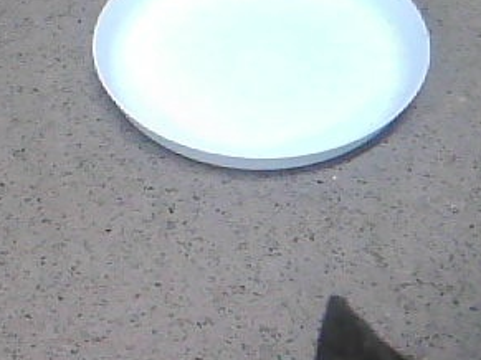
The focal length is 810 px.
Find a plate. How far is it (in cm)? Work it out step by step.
Position in the image: (252, 53)
Opposite edges: (95, 55), (428, 55)
Apparent size = 428 - 95 = 333 px
Physical size ≈ 18.0 cm
Depth = focal length * physical size / apparent size = 810 * 18.0 / 333 = 43.8 cm
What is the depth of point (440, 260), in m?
0.370
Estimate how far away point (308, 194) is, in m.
0.400
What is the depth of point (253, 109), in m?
0.433
